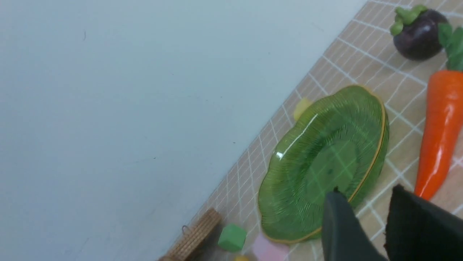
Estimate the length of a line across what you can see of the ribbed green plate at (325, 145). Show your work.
Physical size ~ 23.4 cm
Edges: (267, 237), (378, 98)
Size in the image = sqrt((378 - 267)**2 + (237 - 98)**2) = 178 px
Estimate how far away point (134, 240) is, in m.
0.990
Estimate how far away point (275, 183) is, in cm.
55.3
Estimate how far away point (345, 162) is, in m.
0.459
